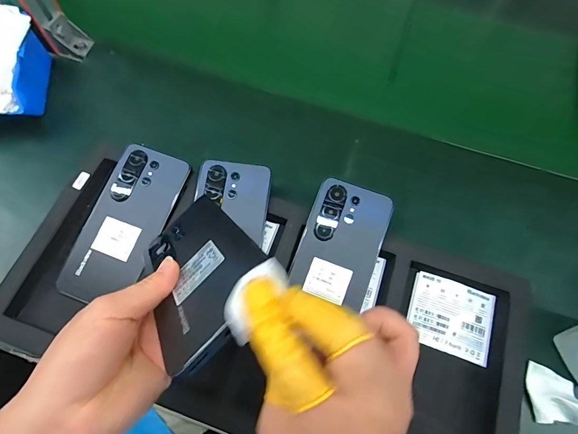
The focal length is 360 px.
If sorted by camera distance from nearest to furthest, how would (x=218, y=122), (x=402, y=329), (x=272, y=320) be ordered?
(x=272, y=320), (x=402, y=329), (x=218, y=122)

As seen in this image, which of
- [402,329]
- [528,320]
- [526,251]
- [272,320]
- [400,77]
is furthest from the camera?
[400,77]

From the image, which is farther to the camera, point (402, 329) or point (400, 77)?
point (400, 77)

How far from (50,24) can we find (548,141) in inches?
29.04

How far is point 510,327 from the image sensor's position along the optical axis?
0.34 metres

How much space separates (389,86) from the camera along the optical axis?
753 mm

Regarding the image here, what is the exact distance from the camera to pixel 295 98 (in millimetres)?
452

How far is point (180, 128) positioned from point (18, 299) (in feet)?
0.82

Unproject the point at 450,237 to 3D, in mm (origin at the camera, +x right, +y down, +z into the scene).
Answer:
(179, 23, 394)

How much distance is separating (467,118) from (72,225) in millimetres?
656

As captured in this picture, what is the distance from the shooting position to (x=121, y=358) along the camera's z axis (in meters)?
0.20

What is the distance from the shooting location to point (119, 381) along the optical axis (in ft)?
0.65

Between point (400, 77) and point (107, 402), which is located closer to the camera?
point (107, 402)

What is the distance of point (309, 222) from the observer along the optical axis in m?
0.36

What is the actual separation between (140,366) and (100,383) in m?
0.03

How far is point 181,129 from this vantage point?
1.472ft

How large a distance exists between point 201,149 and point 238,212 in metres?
0.12

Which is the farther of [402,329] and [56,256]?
[56,256]

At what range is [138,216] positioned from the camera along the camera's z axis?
1.220 ft

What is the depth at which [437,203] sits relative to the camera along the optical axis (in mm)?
420

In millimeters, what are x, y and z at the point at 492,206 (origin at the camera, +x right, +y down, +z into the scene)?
(241, -12, 423)

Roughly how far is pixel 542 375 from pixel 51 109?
24.72 inches

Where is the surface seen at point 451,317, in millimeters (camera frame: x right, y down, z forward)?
(164, 101, 359)
